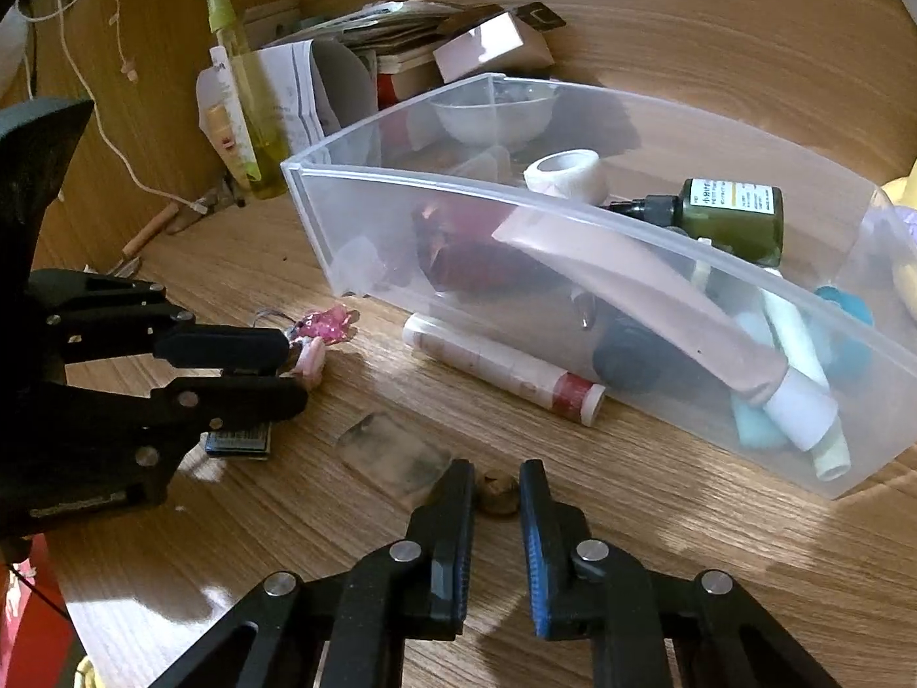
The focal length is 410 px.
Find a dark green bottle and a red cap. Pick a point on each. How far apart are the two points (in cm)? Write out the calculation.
Dark green bottle: pixel (735, 218), depth ≈ 15.4 cm
Red cap: pixel (506, 368), depth ≈ 14.5 cm
Gap in the image plane ≈ 12.9 cm
Depth gap = 15.4 − 14.5 = 0.9 cm
Distance = √(gap in the image plane² + depth gap²) = √(12.9² + 0.9²) = 12.9 cm
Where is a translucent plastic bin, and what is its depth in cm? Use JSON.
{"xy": [630, 228], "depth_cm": 8.9}
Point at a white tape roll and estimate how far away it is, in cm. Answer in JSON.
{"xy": [568, 175], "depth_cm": 18.0}
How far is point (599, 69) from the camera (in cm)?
26.1
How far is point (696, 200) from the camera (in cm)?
16.2
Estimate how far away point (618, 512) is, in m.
0.121
